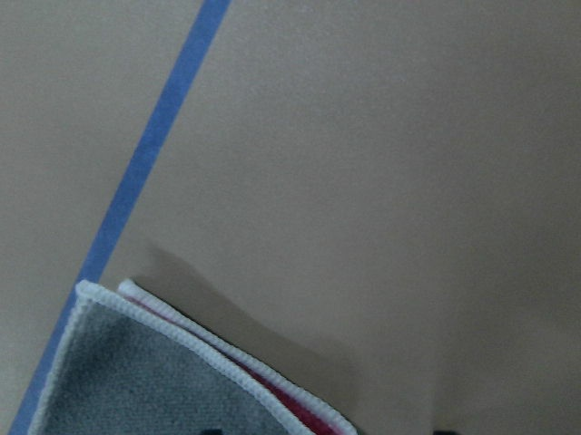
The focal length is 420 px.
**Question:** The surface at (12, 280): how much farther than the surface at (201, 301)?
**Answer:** The surface at (12, 280) is farther by 0.026 meters.

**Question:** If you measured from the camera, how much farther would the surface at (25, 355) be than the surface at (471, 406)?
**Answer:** The surface at (25, 355) sits 0.053 meters further back.

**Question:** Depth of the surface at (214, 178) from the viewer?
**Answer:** 0.161 meters.

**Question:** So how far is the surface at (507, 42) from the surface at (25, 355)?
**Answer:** Just about 0.235 meters.

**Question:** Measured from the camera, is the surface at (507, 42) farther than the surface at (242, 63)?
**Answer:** no

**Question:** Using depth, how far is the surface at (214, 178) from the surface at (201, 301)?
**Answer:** roughly 0.049 meters

